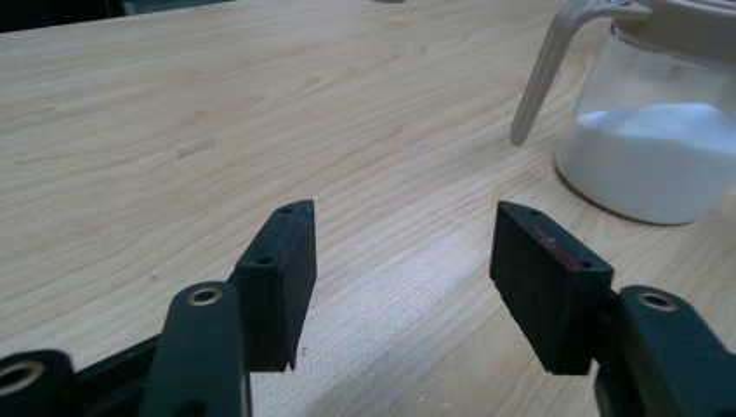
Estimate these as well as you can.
How far is pixel [283, 73] from me, looking through this camera? Answer: 0.294 m.
Ranking pixel [294, 249] and the white powder at [660, 148] by distance from the camera, which comes out farther? Answer: The white powder at [660, 148].
Length of the straight line joining the white powder at [660, 148] and pixel [294, 249]? Answer: 0.169 m.
Estimate the real-world distance between pixel [283, 73] and pixel [690, 119]. Answer: 0.253 m.
how far pixel [103, 275] from pixel [138, 374] Answer: 0.110 m.
Do you think pixel [26, 200] or pixel [690, 119] is closer to the camera? Answer: Pixel [690, 119].
From this vantage point, how far off is pixel [21, 51]? Answer: 0.304 m.
